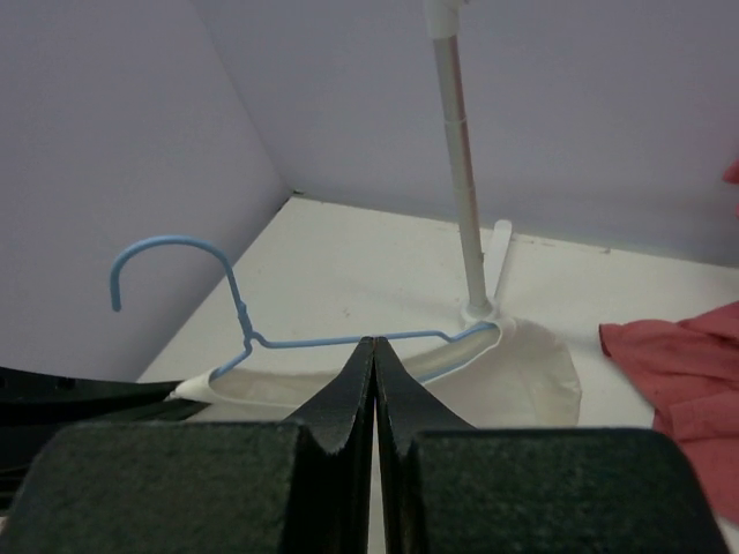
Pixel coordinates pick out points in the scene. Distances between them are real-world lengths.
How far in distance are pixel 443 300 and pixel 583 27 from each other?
405 mm

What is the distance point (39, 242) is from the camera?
66.3 cm

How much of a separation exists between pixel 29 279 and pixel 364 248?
1.730ft

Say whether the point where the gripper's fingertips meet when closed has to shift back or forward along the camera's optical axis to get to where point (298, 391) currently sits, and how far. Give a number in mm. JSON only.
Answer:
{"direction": "forward", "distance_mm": 139}

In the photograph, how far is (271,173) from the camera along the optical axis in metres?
1.026

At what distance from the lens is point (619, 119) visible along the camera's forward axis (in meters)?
0.578

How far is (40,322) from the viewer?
0.686m

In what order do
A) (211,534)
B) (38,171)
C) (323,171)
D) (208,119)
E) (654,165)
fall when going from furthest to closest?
1. (323,171)
2. (208,119)
3. (38,171)
4. (654,165)
5. (211,534)

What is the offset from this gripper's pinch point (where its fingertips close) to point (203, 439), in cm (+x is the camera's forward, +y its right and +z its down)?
(-11.6, -1.2, -0.6)

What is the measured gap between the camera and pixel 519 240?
29.96 inches

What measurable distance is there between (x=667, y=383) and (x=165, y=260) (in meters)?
0.818

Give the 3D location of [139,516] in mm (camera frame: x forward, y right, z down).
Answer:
(30, -16, 16)

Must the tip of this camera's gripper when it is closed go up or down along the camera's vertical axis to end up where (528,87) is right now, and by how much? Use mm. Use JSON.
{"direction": "up", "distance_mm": 282}

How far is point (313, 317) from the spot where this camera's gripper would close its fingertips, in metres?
0.637

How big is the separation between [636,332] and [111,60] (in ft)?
2.801

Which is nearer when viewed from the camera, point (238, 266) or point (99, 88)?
point (99, 88)

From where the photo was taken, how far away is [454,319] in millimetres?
695

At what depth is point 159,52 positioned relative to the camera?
754 millimetres

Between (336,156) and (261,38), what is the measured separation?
241 millimetres

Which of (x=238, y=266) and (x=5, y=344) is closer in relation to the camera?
(x=5, y=344)

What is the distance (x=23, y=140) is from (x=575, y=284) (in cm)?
81.3

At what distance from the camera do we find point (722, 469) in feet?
1.541

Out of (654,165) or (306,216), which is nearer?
(654,165)

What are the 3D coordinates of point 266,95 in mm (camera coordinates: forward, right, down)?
(867, -216, -363)

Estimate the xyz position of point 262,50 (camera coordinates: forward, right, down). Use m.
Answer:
(0.786, -0.202, -0.408)

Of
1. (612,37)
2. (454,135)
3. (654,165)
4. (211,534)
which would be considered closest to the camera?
(211,534)

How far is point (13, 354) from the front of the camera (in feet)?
2.176
